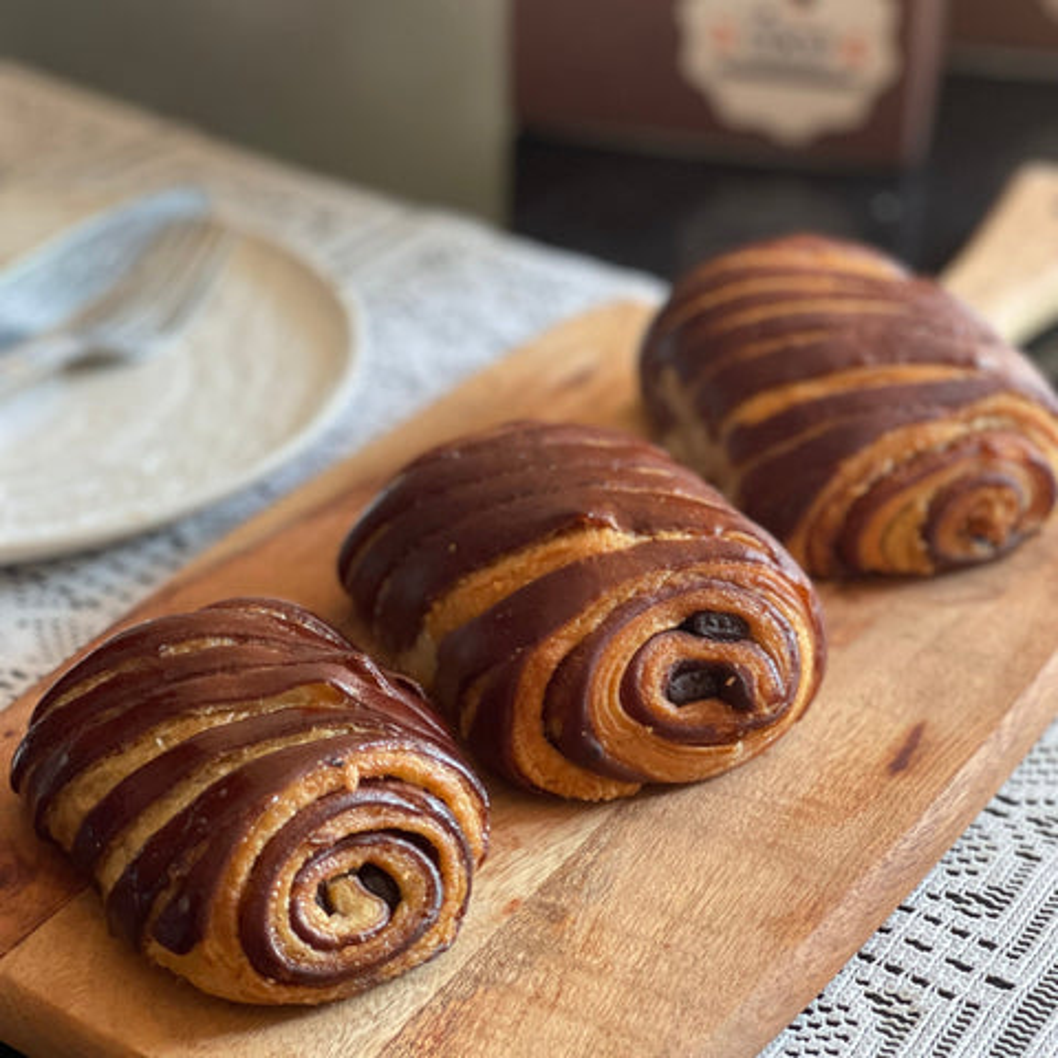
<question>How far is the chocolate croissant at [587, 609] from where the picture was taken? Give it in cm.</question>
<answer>Roughly 61.8 centimeters from the viewpoint.</answer>
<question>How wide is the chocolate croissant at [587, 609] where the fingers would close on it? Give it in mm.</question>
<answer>Roughly 75 millimeters.</answer>
